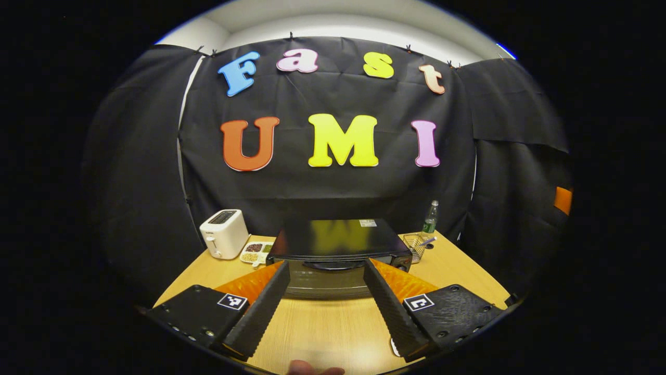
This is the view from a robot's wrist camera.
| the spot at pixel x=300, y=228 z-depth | 0.42 m |
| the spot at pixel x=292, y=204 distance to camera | 0.74 m |
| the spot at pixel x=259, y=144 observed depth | 0.68 m |
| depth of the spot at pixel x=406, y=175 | 0.75 m |
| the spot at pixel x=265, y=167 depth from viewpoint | 0.70 m |
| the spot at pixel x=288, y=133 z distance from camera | 0.69 m |
